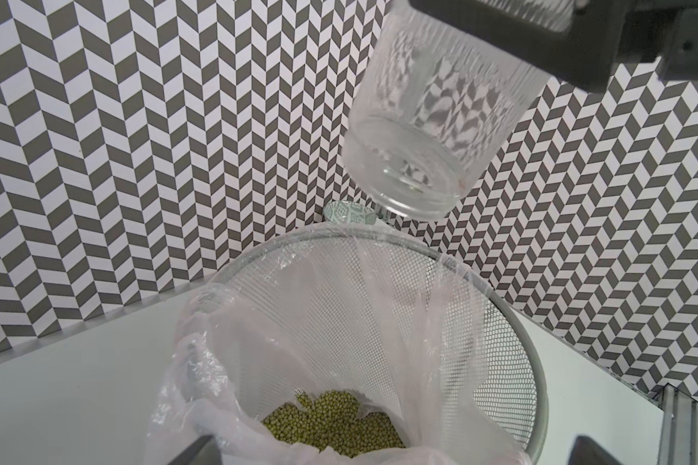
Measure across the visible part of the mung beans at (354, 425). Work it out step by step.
Physical span ≈ 13.2 cm
Edge pixels: (278, 408), (399, 436)
Span in the image = √((399 - 278)² + (436 - 408)²) = 124 px
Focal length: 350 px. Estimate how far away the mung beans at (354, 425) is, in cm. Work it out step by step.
Distance = focal length × physical span / span in the image = 350 × 13.2 / 124 = 37.3 cm
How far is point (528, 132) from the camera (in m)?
0.649
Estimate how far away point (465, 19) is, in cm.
12.8
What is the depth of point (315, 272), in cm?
32.8
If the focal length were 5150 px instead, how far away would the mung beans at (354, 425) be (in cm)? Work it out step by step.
Distance = focal length × physical span / span in the image = 5150 × 13.2 / 124 = 548.2 cm
